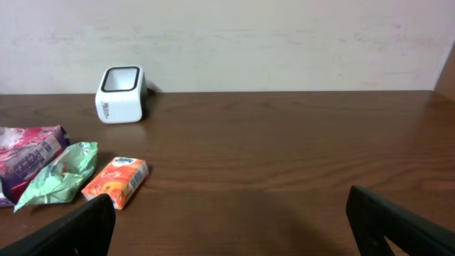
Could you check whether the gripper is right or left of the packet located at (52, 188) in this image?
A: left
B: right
B
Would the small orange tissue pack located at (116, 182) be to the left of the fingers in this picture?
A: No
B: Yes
B
